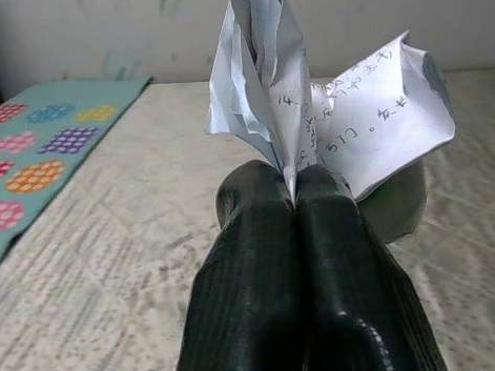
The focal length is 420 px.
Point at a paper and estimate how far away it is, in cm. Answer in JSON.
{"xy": [364, 124], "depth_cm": 12.6}
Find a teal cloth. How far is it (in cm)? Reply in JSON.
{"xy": [56, 107], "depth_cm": 126.9}
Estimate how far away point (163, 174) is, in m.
0.915
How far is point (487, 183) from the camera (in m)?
0.811
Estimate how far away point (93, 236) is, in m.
0.750
